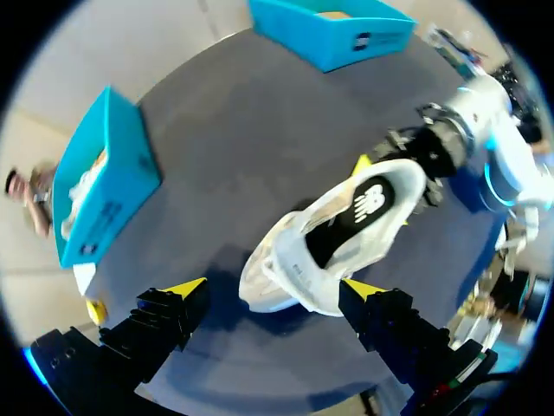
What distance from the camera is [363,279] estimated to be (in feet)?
0.858

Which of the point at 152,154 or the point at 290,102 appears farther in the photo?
the point at 152,154

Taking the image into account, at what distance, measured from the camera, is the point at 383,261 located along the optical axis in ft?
0.854

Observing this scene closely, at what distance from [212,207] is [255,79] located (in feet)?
0.930

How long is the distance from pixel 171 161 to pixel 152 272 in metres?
0.230

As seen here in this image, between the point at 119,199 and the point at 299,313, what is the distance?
0.383 meters

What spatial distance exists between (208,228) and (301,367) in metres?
0.318

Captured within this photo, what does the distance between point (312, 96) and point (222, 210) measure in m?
0.272

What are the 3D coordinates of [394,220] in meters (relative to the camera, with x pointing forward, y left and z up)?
(0.192, -0.147, -0.010)

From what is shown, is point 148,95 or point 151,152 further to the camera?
point 148,95

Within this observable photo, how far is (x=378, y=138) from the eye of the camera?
0.278 metres

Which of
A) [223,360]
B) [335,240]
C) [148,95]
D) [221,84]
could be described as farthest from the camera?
[148,95]

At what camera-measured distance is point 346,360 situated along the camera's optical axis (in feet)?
0.812

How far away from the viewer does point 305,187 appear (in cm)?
28.4

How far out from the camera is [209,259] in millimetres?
290

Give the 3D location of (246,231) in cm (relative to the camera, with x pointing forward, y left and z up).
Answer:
(28.8, 4.6, -3.1)

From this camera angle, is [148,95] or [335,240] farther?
[148,95]

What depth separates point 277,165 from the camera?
0.292 metres

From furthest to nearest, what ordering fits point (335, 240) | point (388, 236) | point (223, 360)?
point (223, 360), point (335, 240), point (388, 236)

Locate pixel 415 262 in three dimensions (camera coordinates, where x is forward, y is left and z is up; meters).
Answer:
(0.252, -0.256, -0.091)

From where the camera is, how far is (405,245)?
0.258 meters

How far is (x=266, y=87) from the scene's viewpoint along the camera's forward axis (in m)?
0.309

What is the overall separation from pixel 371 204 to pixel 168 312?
0.258 meters
